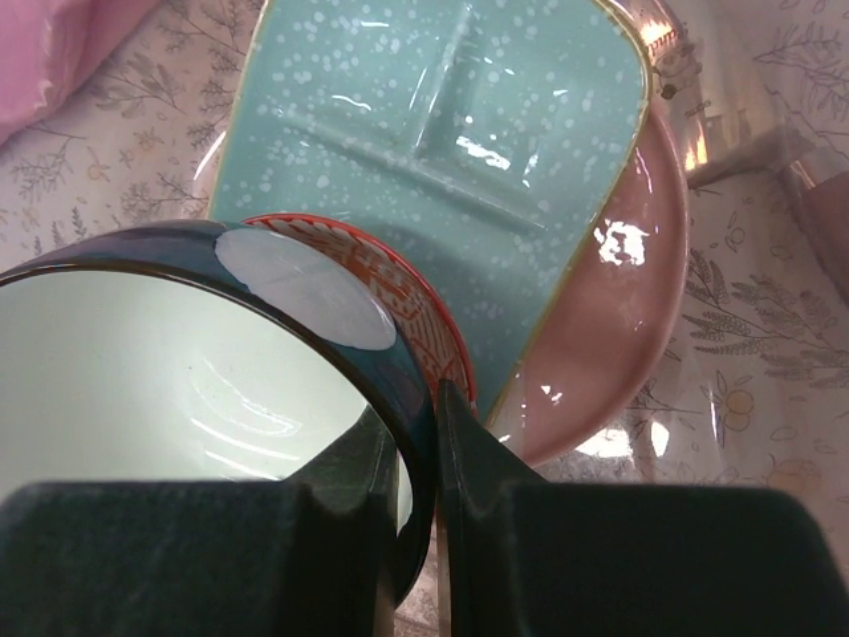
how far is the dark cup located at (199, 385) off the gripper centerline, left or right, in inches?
2.5 in left.
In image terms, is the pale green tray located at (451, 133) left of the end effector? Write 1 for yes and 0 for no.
0
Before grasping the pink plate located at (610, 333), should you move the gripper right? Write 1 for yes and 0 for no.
1
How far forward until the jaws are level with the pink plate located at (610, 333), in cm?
5.3 cm.
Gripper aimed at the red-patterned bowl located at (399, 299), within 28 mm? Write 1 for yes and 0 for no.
1
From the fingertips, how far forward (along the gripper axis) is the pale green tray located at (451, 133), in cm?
8.9 cm.
